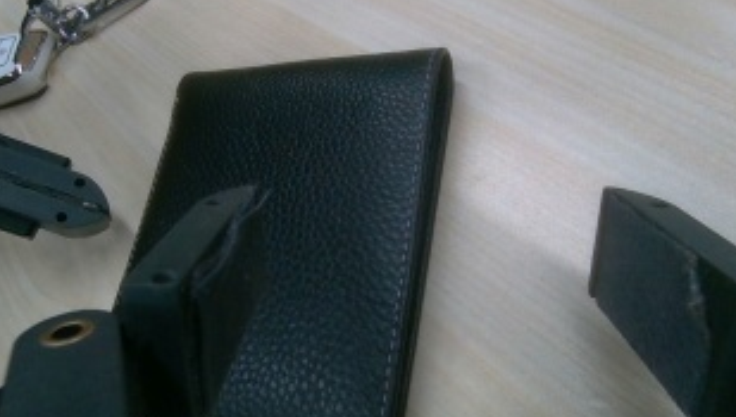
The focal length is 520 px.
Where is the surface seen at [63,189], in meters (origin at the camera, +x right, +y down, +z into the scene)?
(-0.096, -0.006, 0.165)

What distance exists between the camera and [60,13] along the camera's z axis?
254mm

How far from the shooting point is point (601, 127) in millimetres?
140

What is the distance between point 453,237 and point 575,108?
0.051 meters

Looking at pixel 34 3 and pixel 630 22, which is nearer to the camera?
pixel 630 22

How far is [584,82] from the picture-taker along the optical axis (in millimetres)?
147

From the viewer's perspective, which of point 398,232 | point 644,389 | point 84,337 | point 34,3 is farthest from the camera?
point 34,3

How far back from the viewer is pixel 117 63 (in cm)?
23.7

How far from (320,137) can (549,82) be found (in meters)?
0.070

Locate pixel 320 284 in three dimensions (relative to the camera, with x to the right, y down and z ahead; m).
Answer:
(-0.012, 0.020, 0.139)

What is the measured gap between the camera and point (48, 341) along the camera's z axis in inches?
2.46

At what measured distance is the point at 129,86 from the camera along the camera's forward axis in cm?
22.6

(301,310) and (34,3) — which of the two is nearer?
(301,310)

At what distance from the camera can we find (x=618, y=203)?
0.090 m

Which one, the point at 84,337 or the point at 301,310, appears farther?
the point at 301,310

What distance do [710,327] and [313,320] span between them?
0.091 meters

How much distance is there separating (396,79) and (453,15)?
42mm

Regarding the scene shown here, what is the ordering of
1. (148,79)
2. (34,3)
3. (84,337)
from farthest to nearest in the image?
(34,3)
(148,79)
(84,337)

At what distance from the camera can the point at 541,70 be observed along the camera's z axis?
0.154 meters

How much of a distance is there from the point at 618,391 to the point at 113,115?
21.2 centimetres

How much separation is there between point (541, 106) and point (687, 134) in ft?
0.126

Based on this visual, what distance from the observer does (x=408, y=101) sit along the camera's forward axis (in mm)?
149

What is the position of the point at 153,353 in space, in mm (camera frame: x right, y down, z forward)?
(-27, 18, 66)
